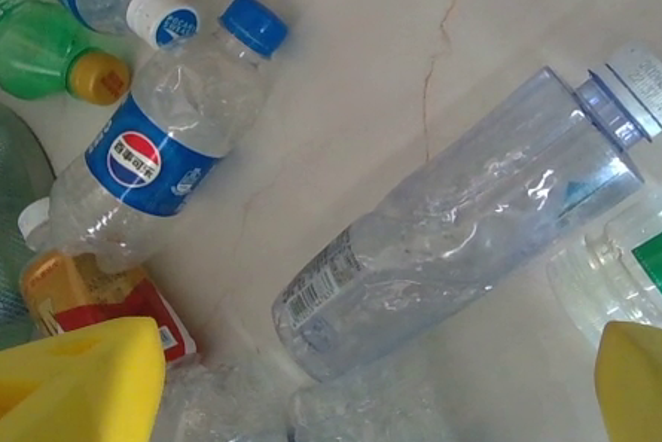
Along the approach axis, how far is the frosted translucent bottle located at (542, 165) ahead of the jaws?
About 0.105 m, forward only.
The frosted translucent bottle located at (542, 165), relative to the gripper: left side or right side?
Confirmed: right.
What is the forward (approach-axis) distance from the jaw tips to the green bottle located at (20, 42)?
Something like 0.250 m.
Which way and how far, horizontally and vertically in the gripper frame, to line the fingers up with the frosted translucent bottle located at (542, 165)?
Move the gripper 0.055 m right and 0.025 m down.
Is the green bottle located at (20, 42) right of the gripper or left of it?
My answer: left.
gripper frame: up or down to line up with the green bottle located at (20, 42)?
For pointing at the green bottle located at (20, 42), the required vertical shift in the gripper frame is down.
